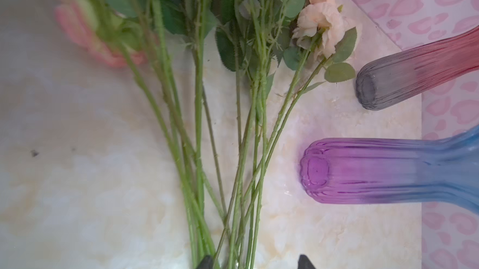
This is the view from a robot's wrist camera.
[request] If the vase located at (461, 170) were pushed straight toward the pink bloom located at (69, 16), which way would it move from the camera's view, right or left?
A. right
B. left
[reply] B.
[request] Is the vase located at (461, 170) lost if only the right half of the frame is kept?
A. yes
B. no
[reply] B.
